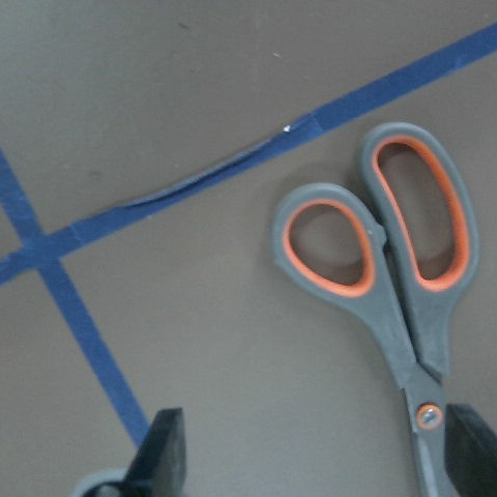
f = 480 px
Verify: TCP axis passes within 0.9 in of the scissors located at 404,305. (Y/N)
=> N.
Distance of the scissors located at 404,305 from the lens in inches?
=> Roughly 7.7 in.
